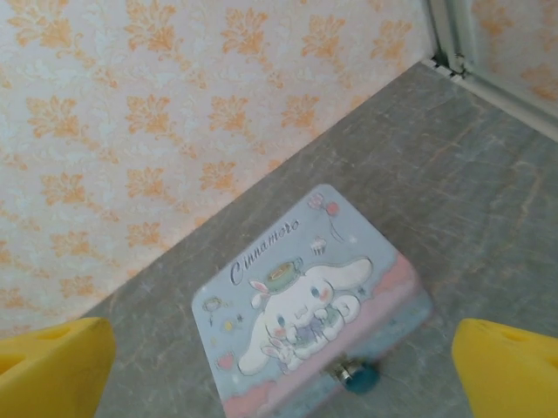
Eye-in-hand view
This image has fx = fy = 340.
How far away does the spot at pixel (356, 179) sit from the point where this was shot?
39.3 cm

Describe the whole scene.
A closed light blue and pink box with a cartoon white character on its lid sits on a grey, marble-look surface. A small lock-like fastening with a teal part hangs at its front edge. Behind it is a pale wall covering with an orange floral pattern, and two yellow gripper fingers show at the lower left and right edges.

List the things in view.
A decorated pastel box with a teal lock-like piece, a grey surface, orange floral wall covering, a pale frame at the upper right and two yellow gripper fingers.

Camera distance of the padlock near (360, 376)?
26.0 cm

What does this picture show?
It shows a closed, pastel box decorated with a long-eared white cartoon character, sitting on a grey surface between two yellow gripper fingers.

